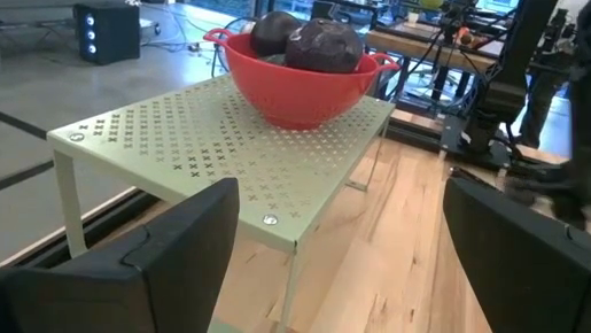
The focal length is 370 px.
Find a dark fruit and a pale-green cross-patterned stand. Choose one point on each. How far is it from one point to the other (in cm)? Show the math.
Dark fruit: pixel (324, 45), depth ≈ 29.8 cm
Pale-green cross-patterned stand: pixel (188, 138), depth ≈ 31.4 cm
Gap in the image plane ≈ 13.7 cm
Depth gap = 31.4 − 29.8 = 1.6 cm
Distance = √(gap in the image plane² + depth gap²) = √(13.7² + 1.6²) = 13.8 cm
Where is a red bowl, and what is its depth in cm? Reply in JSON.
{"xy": [301, 98], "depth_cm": 31.4}
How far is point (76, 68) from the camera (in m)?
3.088
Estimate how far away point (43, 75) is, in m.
2.845
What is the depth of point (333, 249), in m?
0.416
